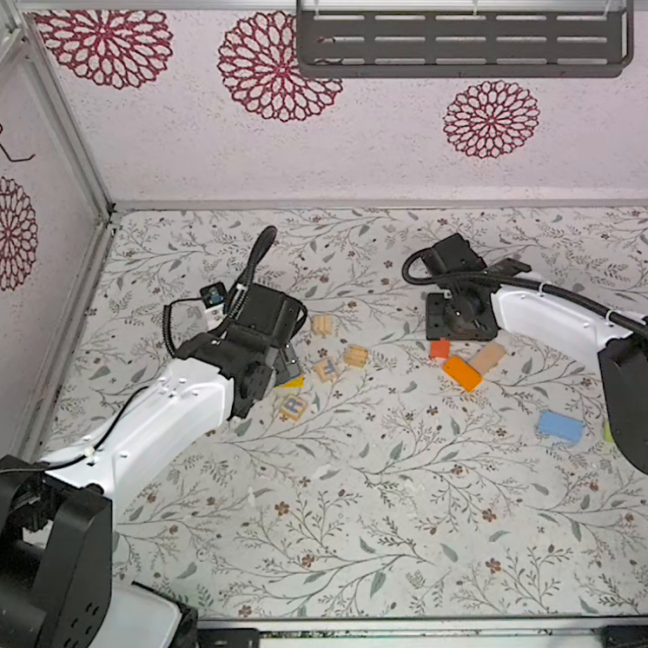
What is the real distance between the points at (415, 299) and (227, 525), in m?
0.460
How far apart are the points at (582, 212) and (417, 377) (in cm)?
49.1
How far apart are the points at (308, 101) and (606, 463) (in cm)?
74.4
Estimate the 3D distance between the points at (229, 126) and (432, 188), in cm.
40.0
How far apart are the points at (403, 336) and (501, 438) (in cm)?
22.5
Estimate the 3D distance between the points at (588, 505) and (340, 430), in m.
0.358
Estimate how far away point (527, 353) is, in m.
1.034
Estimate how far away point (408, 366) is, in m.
1.017
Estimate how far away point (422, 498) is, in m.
0.885
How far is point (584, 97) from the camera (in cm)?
111.6
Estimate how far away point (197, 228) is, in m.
1.210
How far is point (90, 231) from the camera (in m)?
1.268
